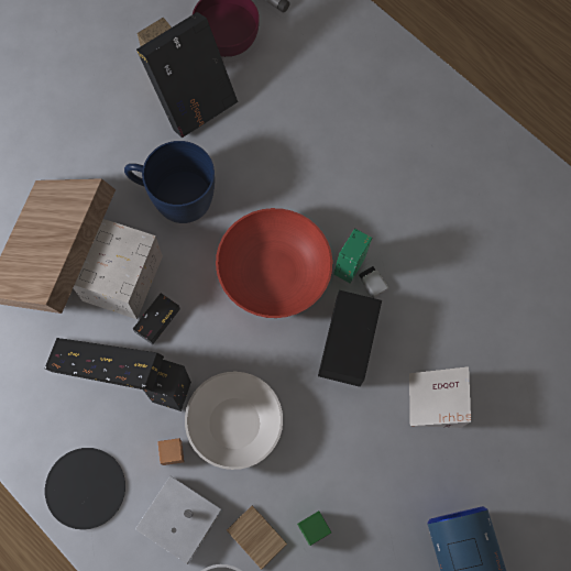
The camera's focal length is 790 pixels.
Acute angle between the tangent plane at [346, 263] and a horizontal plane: 89 degrees
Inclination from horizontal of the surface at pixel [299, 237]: 44 degrees
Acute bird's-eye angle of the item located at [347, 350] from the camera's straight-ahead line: 9 degrees
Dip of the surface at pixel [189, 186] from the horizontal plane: 0 degrees
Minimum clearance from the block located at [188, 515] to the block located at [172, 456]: 1.6 cm
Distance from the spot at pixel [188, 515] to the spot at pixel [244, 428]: 13.3 cm
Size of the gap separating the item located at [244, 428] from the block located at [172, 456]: 1.2 cm
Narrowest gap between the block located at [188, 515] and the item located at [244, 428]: 3.9 cm
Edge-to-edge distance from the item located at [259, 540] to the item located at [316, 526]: 2.2 cm
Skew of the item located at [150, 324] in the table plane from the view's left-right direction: 55 degrees
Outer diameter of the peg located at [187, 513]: 1.0 cm
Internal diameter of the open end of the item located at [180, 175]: 9.1 cm
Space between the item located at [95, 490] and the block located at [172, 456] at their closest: 5.0 cm
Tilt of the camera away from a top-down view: 18 degrees
